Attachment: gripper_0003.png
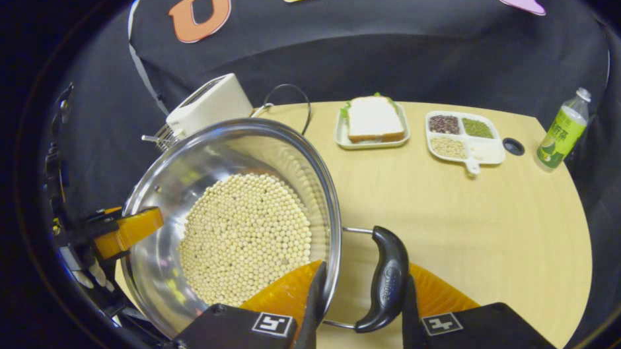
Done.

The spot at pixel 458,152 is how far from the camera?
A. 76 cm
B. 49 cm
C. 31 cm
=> C
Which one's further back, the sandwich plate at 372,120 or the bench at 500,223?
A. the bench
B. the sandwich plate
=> B
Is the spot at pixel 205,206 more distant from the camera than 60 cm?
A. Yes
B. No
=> B
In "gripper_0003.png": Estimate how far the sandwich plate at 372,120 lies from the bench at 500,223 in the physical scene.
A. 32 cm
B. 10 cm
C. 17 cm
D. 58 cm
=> A
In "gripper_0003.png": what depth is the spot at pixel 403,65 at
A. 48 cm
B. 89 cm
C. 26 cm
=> A
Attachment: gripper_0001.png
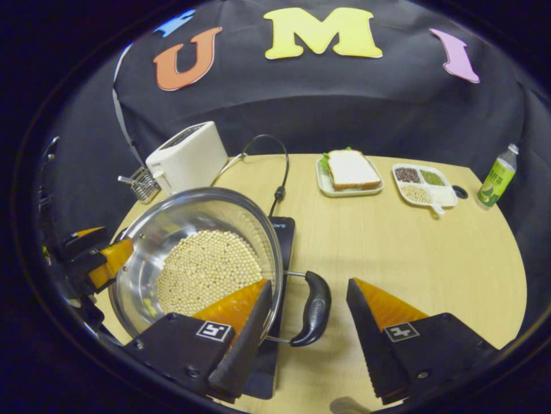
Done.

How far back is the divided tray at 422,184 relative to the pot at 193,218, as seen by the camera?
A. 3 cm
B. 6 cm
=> B
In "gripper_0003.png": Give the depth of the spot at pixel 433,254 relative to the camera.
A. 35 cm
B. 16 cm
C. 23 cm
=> C
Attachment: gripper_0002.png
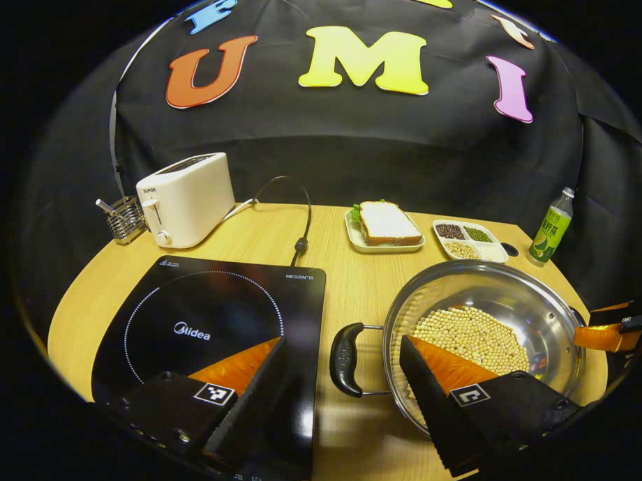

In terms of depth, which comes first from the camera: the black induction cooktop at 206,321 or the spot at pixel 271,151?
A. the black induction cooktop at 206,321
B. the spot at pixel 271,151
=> A
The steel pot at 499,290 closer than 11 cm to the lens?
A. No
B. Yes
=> A
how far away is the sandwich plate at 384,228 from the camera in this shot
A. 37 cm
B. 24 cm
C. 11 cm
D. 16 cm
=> A
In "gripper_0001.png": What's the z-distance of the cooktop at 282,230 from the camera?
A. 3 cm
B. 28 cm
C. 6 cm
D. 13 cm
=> B
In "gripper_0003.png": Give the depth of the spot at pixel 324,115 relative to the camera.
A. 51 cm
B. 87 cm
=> A
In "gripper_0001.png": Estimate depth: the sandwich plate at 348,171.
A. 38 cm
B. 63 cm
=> A
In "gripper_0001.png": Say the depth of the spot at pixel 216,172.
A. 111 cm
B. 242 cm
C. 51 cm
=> C
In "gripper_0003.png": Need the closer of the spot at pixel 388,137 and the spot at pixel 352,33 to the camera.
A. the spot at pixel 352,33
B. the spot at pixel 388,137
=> B
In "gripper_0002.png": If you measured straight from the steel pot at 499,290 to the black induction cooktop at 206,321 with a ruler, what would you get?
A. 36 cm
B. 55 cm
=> A
